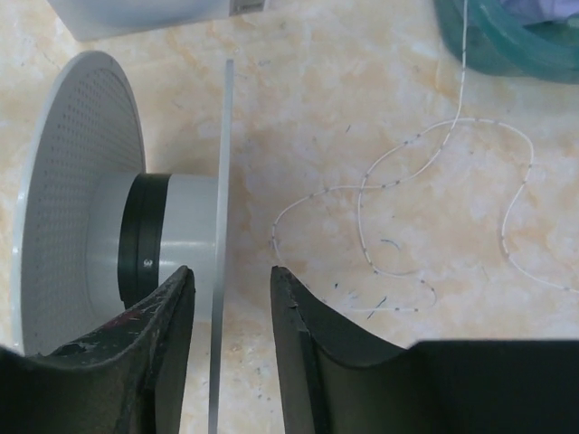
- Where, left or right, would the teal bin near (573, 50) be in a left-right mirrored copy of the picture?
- left
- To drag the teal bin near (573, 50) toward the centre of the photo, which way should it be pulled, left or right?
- left
